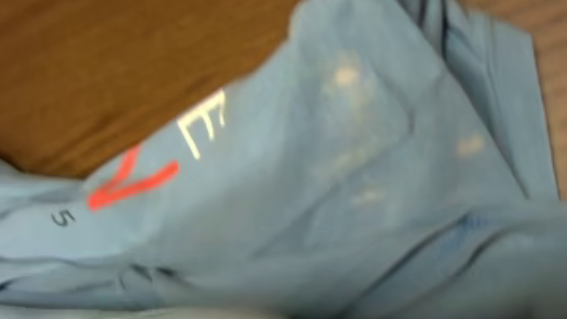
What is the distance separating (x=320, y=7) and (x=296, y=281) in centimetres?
12.3

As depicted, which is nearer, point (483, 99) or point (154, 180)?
point (483, 99)

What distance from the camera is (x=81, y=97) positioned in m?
0.336

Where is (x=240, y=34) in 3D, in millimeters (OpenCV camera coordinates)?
(-22, -65, 280)

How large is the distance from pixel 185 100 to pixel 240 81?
43mm

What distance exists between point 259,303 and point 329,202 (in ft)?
0.200

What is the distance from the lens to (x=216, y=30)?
0.946 feet

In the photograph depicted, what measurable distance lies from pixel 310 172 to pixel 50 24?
22.2 cm

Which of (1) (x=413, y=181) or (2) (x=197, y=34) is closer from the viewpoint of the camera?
(1) (x=413, y=181)

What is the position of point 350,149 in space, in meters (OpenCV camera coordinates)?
(0.030, -0.004, 0.230)

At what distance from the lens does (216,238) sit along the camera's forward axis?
0.262 meters

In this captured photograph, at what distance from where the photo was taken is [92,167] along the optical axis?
0.326m

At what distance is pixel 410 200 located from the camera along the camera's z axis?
0.219 metres

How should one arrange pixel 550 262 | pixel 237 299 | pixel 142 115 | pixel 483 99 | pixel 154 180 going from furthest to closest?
pixel 142 115
pixel 154 180
pixel 237 299
pixel 483 99
pixel 550 262

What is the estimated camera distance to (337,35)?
0.747 feet

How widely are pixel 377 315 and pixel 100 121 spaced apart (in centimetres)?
20.7

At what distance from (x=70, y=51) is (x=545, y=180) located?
11.44 inches

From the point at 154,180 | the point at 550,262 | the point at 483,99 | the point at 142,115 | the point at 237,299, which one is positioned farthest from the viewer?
the point at 142,115

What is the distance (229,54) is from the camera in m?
0.283

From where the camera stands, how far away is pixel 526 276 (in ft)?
0.629

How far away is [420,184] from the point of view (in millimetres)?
216

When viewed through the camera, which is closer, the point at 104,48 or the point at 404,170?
the point at 404,170

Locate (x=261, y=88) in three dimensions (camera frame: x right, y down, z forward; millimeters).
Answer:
(-10, -34, 251)
